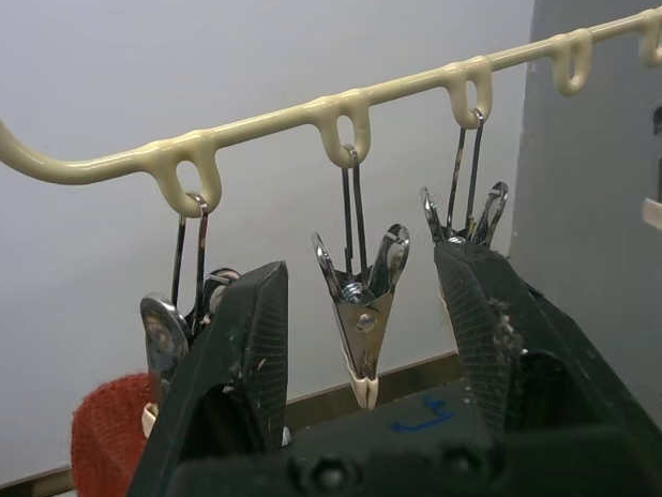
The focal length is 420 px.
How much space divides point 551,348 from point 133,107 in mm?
636

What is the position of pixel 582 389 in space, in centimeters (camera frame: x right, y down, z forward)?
(3.7, 2.0, 6.2)

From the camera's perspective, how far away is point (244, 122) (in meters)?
0.131

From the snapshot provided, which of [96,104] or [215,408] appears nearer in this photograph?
[215,408]

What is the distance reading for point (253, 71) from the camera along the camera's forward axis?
60.7 cm

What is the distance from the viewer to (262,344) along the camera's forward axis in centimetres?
7.8

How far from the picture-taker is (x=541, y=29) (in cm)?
67.0

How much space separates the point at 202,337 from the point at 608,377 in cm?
6.4

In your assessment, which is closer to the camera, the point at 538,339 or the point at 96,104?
the point at 538,339

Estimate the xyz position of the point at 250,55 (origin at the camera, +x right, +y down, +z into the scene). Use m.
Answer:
(-0.113, -0.272, 0.598)

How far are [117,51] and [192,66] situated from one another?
94 millimetres

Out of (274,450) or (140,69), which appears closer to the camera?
(274,450)

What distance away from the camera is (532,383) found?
0.066 m

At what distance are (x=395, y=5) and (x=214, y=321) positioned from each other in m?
0.669

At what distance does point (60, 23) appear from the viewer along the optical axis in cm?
52.5

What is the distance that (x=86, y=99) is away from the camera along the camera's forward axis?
1.851 feet

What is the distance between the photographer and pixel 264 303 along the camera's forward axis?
0.272ft

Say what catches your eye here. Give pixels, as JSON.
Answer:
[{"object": "grey clip", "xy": [362, 311]}]
